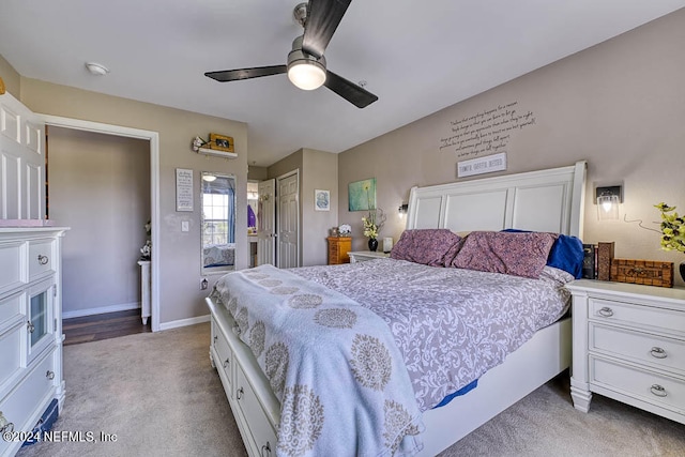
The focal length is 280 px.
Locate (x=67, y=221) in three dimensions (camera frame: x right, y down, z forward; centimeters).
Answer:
(-349, -10, 355)

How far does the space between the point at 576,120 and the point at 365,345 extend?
258cm

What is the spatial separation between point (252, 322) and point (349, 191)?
3725 mm

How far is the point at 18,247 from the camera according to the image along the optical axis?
1.35 m

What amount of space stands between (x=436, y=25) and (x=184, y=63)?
2026 millimetres

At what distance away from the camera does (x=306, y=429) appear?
0.85 m

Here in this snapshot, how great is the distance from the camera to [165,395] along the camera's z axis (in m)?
1.90

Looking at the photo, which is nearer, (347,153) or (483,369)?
(483,369)

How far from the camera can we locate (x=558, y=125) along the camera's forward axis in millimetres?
2379

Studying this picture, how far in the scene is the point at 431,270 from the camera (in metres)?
2.38

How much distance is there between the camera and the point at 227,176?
3.54 metres

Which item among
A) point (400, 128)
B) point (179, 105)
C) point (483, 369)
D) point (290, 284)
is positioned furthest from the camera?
point (400, 128)

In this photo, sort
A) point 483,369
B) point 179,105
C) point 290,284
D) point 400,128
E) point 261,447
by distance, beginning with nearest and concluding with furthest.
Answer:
point 261,447, point 483,369, point 290,284, point 179,105, point 400,128

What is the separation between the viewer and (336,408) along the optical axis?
0.90 metres

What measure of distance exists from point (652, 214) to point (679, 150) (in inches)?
17.0

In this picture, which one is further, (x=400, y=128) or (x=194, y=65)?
(x=400, y=128)

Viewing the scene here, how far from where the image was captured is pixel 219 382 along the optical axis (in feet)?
6.78

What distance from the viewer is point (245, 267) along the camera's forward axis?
3766 mm

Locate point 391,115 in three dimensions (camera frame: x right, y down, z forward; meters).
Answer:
(0.61, -1.42, 3.48)

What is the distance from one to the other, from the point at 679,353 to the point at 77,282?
18.5ft

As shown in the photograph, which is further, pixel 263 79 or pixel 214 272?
pixel 214 272

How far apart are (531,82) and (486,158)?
731 millimetres

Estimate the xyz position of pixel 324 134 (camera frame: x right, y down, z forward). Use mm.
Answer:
(-265, -1414, 4188)
